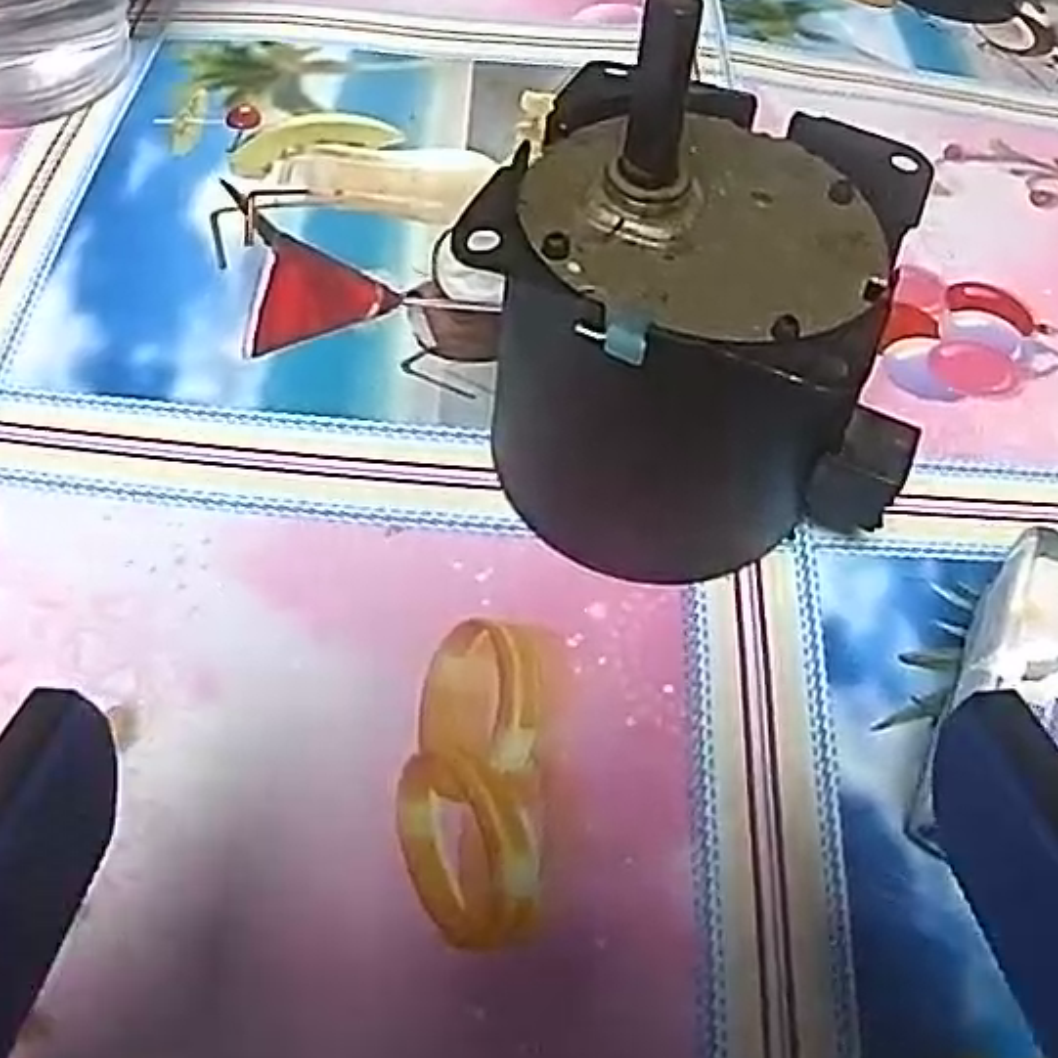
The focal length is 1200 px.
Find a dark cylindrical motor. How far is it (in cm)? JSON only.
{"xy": [701, 270], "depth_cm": 16.8}
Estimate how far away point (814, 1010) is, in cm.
15.0
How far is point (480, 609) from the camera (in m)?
0.194
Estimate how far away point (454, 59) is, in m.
0.304
